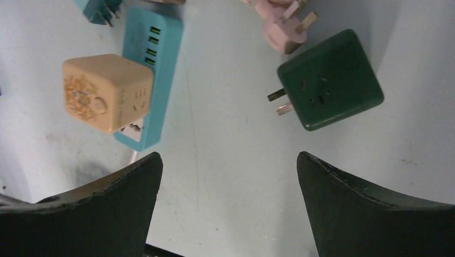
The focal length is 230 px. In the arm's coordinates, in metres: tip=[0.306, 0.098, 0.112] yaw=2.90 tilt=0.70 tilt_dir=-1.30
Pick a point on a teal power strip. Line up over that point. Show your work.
Teal power strip: at (154, 32)
Where the gripper would land: (268, 118)
Gap right in the image ≈ -0.109 m
Gap up in the image ≈ 0.087 m
Image right, in the arm's axes = (cos(yaw), sin(yaw)) = (cos(2.90), sin(2.90)) = (-0.971, 0.239)
Image up, in the arm's axes = (-sin(yaw), cos(yaw)) = (-0.239, -0.971)
Move = gap right × image right + gap up × image up = -0.109 × (-0.971, 0.239) + 0.087 × (-0.239, -0.971) = (0.085, -0.111) m
New position = tip + move = (0.306, 0.098) + (0.085, -0.111) = (0.391, -0.013) m
Distance to move = √(0.085² + (-0.111)²) = 0.140 m
Lined up already (within 0.02 m)? 0.140 ≥ 0.02, so no
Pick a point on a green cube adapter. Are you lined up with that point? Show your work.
Green cube adapter: at (332, 90)
Where the gripper would land: (268, 118)
Gap right in the image ≈ 0.058 m
Gap up in the image ≈ 0.038 m
Image right, in the arm's axes = (cos(yaw), sin(yaw)) = (cos(2.90), sin(2.90)) = (-0.971, 0.239)
Image up, in the arm's axes = (-sin(yaw), cos(yaw)) = (-0.239, -0.971)
Move = gap right × image right + gap up × image up = 0.058 × (-0.971, 0.239) + 0.038 × (-0.239, -0.971) = (-0.065, -0.023) m
New position = tip + move = (0.306, 0.098) + (-0.065, -0.023) = (0.241, 0.075) m
Distance to move = √((-0.065)² + (-0.023)²) = 0.069 m
Lined up (within 0.02 m)? 0.069 ≥ 0.02, so no
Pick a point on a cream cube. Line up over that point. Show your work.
Cream cube: at (108, 82)
Where the gripper would land: (268, 118)
Gap right in the image ≈ -0.112 m
Gap up in the image ≈ 0.044 m
Image right, in the arm's axes = (cos(yaw), sin(yaw)) = (cos(2.90), sin(2.90)) = (-0.971, 0.239)
Image up, in the arm's axes = (-sin(yaw), cos(yaw)) = (-0.239, -0.971)
Move = gap right × image right + gap up × image up = -0.112 × (-0.971, 0.239) + 0.044 × (-0.239, -0.971) = (0.098, -0.069) m
New position = tip + move = (0.306, 0.098) + (0.098, -0.069) = (0.404, 0.029) m
Distance to move = √(0.098² + (-0.069)²) = 0.120 m
Lined up already (within 0.02 m)? 0.120 ≥ 0.02, so no
